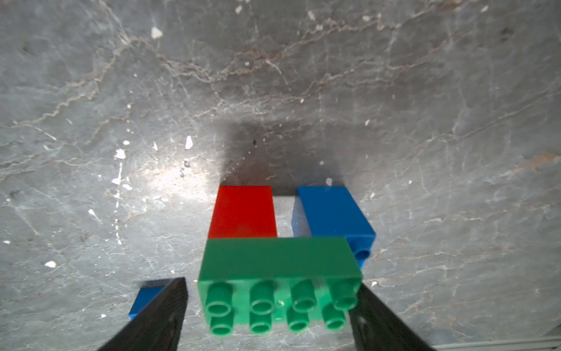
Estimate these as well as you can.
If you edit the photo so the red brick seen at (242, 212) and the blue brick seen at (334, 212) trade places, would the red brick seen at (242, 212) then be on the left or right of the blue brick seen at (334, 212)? Right
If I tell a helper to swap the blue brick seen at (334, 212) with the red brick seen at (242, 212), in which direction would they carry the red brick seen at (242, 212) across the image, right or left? Right
